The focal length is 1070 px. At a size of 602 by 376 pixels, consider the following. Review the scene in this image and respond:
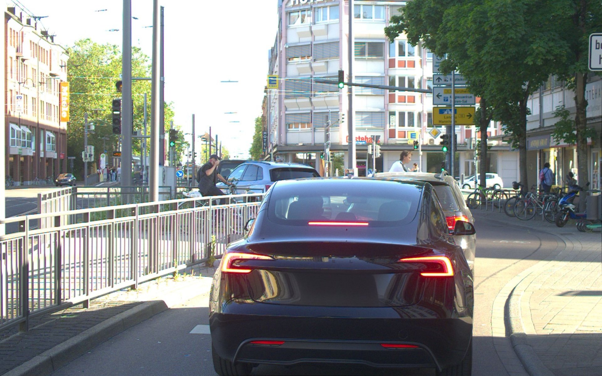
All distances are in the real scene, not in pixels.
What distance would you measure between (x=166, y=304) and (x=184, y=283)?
76.5 inches

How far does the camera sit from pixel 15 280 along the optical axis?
852 cm

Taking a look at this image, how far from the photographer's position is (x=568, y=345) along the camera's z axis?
30.2 ft

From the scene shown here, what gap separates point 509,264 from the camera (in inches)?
666

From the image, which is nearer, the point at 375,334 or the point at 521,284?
the point at 375,334

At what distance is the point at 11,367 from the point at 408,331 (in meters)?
2.85

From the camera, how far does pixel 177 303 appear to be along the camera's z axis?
37.2ft

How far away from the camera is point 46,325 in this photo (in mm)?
9376

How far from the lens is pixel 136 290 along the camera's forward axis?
38.4 ft

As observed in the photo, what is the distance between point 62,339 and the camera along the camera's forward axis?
8.67 metres

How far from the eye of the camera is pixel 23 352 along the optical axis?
804 centimetres

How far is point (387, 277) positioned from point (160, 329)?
12.5ft

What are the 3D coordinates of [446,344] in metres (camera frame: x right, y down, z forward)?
(0.94, 1.02, 6.84)

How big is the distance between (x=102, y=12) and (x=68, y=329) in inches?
845

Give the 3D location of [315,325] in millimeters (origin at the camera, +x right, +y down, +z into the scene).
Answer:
(105, 900, 6868)

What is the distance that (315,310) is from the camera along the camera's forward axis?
6.84 meters

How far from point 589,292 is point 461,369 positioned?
669cm

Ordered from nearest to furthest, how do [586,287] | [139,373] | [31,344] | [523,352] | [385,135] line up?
[139,373] < [31,344] < [523,352] < [586,287] < [385,135]

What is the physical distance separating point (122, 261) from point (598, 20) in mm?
21272

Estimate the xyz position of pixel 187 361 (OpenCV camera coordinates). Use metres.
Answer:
(-0.89, 1.40, 8.50)

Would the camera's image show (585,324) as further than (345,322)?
Yes

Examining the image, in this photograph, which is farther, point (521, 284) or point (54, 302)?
point (521, 284)

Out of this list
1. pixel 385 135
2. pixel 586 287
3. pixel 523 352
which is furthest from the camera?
pixel 385 135
